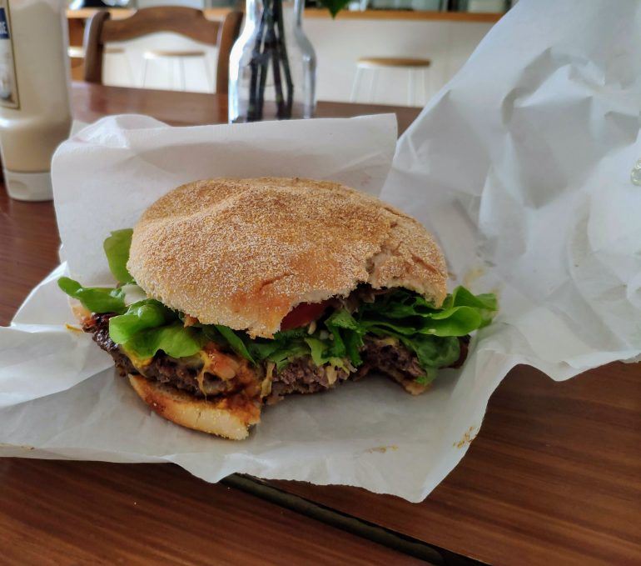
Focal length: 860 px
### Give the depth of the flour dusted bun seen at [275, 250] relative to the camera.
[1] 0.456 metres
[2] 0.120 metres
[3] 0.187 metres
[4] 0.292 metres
[4] 0.292 metres

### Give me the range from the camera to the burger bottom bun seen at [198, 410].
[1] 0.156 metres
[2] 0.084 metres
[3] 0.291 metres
[3] 0.291 metres

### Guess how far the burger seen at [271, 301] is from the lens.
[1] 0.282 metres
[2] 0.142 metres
[1] 0.282 metres

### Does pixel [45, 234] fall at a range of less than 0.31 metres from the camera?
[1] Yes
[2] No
[2] No

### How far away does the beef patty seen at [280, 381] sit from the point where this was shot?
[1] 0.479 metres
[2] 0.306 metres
[2] 0.306 metres

